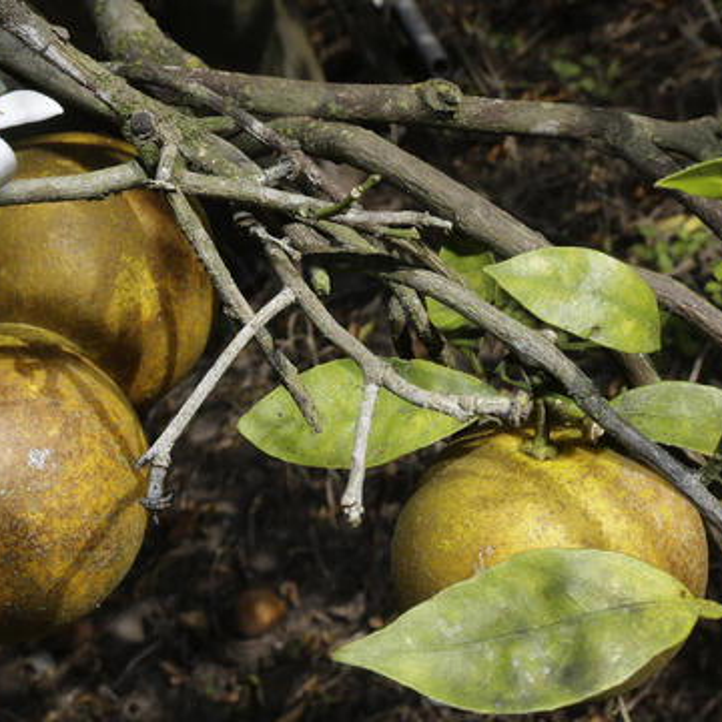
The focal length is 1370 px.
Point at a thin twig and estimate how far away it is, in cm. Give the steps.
Position in the image: (199, 398)
Edges: (143, 504), (281, 289)
Size in the image = √((281 − 143)² + (504 − 289)²) = 255 px
True size ≈ 5.1 cm
Distance from the camera = focal length × true size ÷ size in the image = 1370 × 5.1 ÷ 255 = 27.4 cm
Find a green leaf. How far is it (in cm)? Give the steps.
Position in the image: (534, 630)
Edges: (333, 658), (718, 606)
Size in the image = √((718 − 333)² + (658 − 606)²) = 388 px
True size ≈ 7.3 cm
Distance from the camera = focal length × true size ÷ size in the image = 1370 × 7.3 ÷ 388 = 25.8 cm
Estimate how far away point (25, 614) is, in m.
0.322
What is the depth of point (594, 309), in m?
0.296
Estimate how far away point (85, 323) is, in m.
0.352
